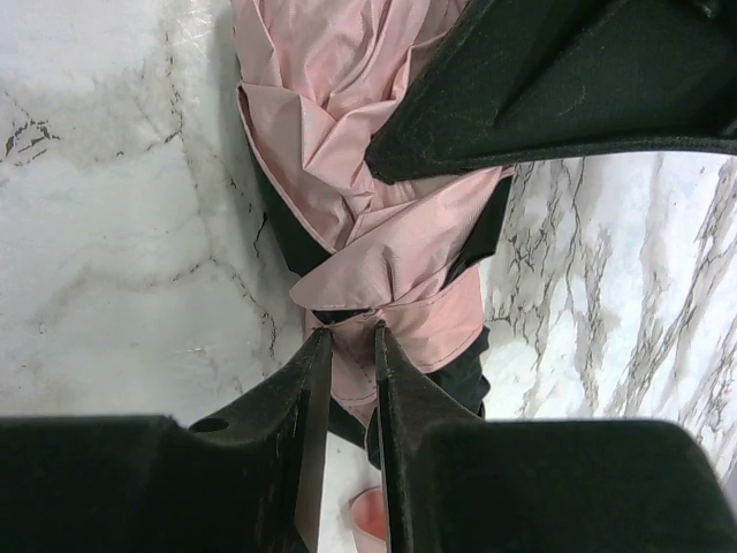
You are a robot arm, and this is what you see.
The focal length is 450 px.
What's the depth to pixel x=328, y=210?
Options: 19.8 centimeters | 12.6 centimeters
12.6 centimeters
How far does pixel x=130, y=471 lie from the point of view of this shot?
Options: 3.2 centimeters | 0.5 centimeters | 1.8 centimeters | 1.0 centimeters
3.2 centimeters
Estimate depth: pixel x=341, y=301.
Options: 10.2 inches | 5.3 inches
5.3 inches
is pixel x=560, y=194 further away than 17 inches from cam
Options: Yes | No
No
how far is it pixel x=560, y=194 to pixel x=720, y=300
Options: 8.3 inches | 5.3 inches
8.3 inches
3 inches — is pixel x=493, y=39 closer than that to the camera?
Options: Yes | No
No
